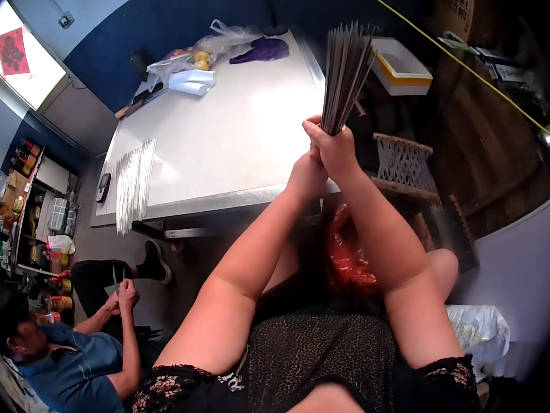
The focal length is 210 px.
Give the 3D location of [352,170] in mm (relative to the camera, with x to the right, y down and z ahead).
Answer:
(121, -54, 310)

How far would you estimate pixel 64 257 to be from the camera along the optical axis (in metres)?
1.034

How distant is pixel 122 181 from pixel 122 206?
0.101 m

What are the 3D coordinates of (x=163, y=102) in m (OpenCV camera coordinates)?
(-0.426, -0.405, 0.664)

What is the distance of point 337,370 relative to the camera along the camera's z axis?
19.8 centimetres

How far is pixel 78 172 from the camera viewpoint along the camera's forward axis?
53.87 inches

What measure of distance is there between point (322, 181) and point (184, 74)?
65.5cm

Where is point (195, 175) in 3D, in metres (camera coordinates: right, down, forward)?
(-0.204, -0.080, 0.514)

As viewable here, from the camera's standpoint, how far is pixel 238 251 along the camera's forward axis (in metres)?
0.322

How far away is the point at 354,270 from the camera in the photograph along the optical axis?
59.0 centimetres

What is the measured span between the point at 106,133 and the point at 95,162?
296mm

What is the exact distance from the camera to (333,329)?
26.6 cm

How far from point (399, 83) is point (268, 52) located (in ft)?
1.857

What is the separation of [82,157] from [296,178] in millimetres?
2100

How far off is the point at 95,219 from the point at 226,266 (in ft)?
1.990

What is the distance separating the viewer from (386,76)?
69.2cm

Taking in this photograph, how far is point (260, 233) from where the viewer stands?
1.107 ft

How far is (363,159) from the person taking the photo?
1.060 m
